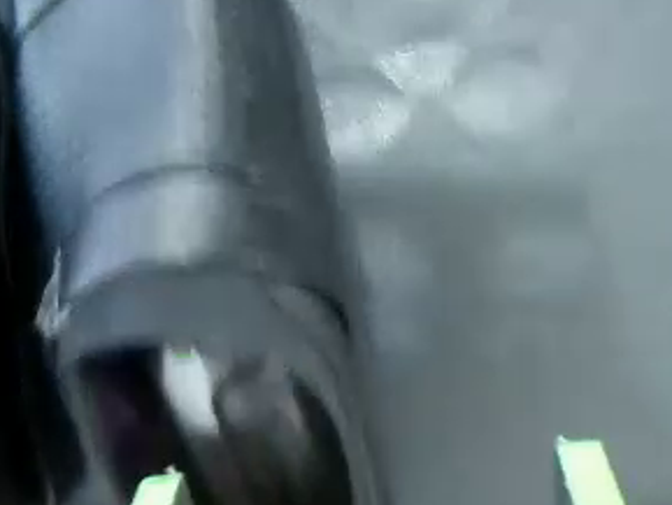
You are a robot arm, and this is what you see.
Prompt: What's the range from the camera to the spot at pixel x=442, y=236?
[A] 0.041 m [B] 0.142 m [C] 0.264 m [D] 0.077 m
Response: [C] 0.264 m

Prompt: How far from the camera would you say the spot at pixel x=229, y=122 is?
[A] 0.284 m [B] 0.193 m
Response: [B] 0.193 m

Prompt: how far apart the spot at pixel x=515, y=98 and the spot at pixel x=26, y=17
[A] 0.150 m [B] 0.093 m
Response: [A] 0.150 m

